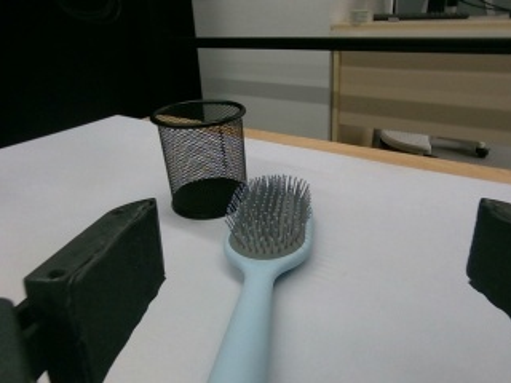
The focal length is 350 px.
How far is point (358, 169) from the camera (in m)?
0.435
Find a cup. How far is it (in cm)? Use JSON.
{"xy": [200, 131], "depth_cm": 30.1}
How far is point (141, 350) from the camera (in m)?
0.210
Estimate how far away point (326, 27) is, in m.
1.414
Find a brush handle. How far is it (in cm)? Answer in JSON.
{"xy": [240, 364], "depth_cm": 17.7}
